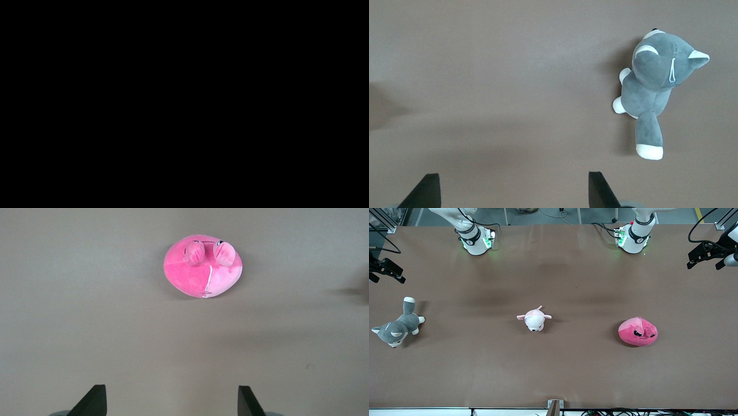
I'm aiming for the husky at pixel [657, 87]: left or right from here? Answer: right
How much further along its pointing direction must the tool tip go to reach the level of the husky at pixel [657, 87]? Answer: approx. 34.4cm
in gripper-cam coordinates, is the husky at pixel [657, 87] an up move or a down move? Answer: up
